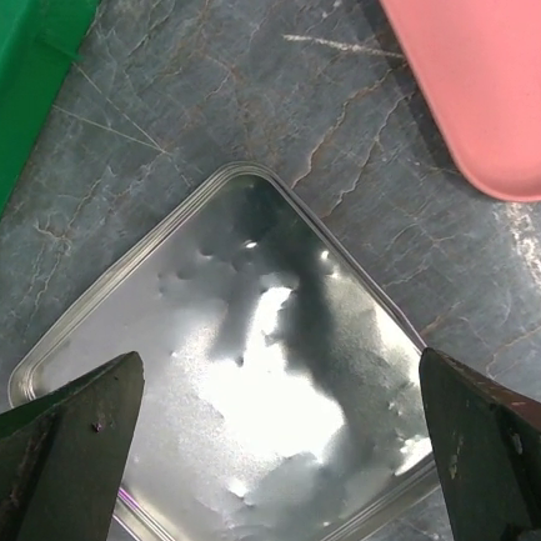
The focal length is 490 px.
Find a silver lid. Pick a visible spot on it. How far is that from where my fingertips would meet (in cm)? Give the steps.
Where the fingertips would meet: pixel (280, 363), depth ≈ 14.9 cm
Silver lid: pixel (254, 414), depth ≈ 25.5 cm
Forward = object depth - fingertip depth = 25.5 - 14.9 = 10.6 cm
Right of the fingertips ≈ -1.5 cm
Down from the fingertips ≈ 4.0 cm
Distance = √(forward² + right² + down²) = √(10.6² + (-1.5)² + 4.0²) = 11.4 cm
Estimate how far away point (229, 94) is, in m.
0.225
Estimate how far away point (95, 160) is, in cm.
23.7
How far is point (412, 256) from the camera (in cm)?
23.2
